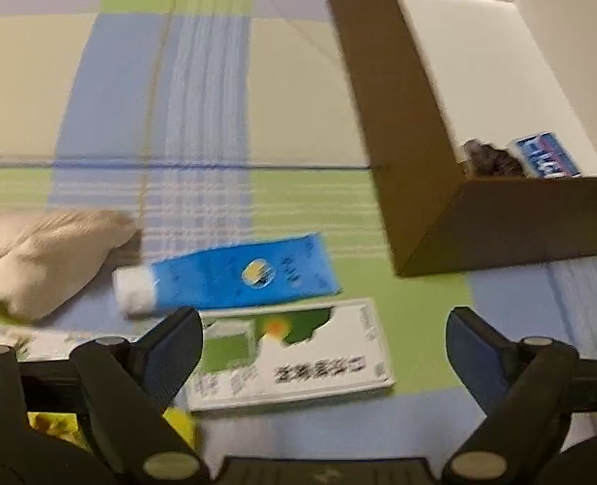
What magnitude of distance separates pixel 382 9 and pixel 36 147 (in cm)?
27.4

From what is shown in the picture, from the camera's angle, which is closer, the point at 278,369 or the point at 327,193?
the point at 278,369

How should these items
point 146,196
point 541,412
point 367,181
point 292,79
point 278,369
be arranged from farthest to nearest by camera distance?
1. point 292,79
2. point 367,181
3. point 146,196
4. point 278,369
5. point 541,412

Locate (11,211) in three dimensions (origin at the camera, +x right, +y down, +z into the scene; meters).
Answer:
(-0.201, -0.017, 0.329)

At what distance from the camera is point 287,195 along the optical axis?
37.3cm

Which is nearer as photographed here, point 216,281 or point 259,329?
point 259,329

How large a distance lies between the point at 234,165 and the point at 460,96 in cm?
22.3

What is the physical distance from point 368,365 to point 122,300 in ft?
0.471

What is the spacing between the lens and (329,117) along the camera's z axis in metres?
0.415

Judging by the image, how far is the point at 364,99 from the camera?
401mm

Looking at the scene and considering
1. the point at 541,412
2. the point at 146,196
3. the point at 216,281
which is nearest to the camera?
the point at 541,412

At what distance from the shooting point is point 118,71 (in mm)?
402

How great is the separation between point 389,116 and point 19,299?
264 mm

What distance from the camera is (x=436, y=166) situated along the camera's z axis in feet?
0.927

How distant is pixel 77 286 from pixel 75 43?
0.769 feet

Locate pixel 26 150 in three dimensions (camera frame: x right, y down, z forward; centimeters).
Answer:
(-20.4, -6.4, 35.2)

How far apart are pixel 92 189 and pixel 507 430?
1.099 feet

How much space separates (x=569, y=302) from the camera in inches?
14.37

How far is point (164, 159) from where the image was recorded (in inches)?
14.58

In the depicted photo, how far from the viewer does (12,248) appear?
257mm

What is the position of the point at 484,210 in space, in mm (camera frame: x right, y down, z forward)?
(104, -17, 281)

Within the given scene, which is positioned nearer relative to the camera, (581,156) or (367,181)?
(367,181)

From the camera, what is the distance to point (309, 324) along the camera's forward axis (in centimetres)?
29.5
